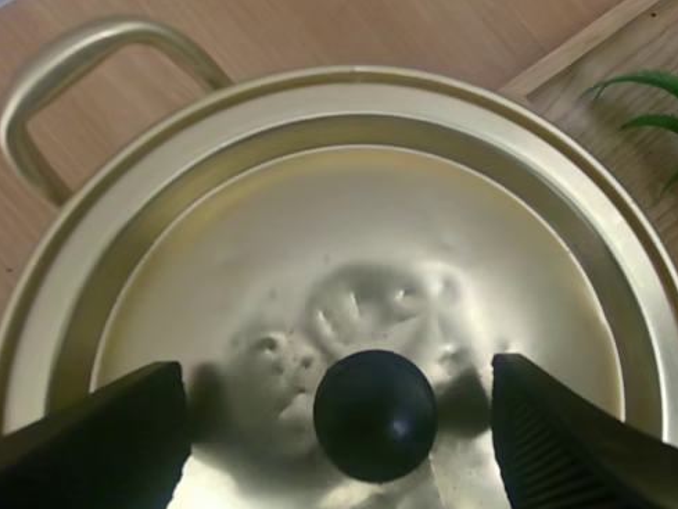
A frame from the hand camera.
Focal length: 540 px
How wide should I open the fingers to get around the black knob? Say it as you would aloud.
Twenty-four millimetres
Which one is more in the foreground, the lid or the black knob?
The black knob
